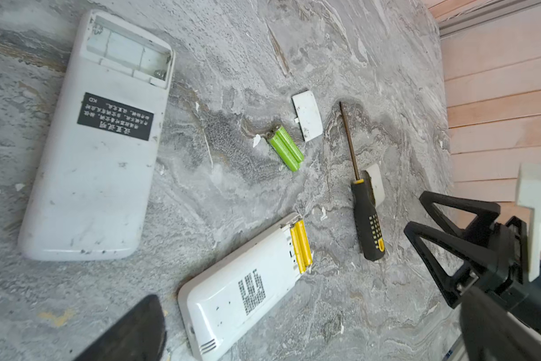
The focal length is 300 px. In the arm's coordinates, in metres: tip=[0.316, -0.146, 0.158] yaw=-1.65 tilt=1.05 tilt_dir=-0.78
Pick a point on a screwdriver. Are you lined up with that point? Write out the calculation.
Screwdriver: pixel (368, 231)
Where the gripper would land if it went straight down: (128, 267)
Error right in the image ≈ 0.261 m
Error up in the image ≈ 0.015 m
Image right, in the arm's axes = (cos(yaw), sin(yaw)) = (cos(-1.65), sin(-1.65)) = (-0.079, -0.997)
Image up, in the arm's axes = (-sin(yaw), cos(yaw)) = (0.997, -0.079)
Move = error right * image right + error up * image up = 0.261 * (-0.079, -0.997) + 0.015 * (0.997, -0.079) = (-0.006, -0.261) m
Target = tip + move = (0.316, -0.146) + (-0.006, -0.261) = (0.310, -0.407) m
Length of the move = sqrt((-0.006)^2 + (-0.261)^2) = 0.261 m
Lined up (within 0.02 m)? 0.261 >= 0.02, so no
